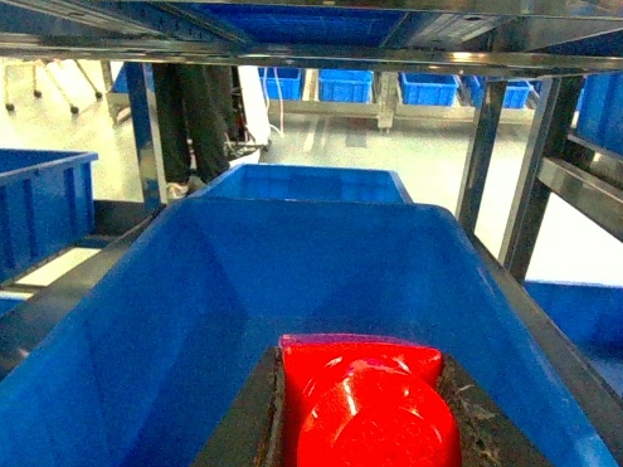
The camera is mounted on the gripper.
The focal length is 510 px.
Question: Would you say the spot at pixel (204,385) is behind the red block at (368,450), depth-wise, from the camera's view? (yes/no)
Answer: yes

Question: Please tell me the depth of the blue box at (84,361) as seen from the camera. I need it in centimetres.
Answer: around 34.5 centimetres

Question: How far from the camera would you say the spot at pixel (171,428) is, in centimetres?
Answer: around 47.4 centimetres

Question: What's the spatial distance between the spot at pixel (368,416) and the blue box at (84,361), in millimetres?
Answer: around 324 millimetres

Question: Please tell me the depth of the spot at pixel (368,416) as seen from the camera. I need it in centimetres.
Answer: around 7.3 centimetres

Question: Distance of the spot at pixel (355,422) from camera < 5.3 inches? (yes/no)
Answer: yes

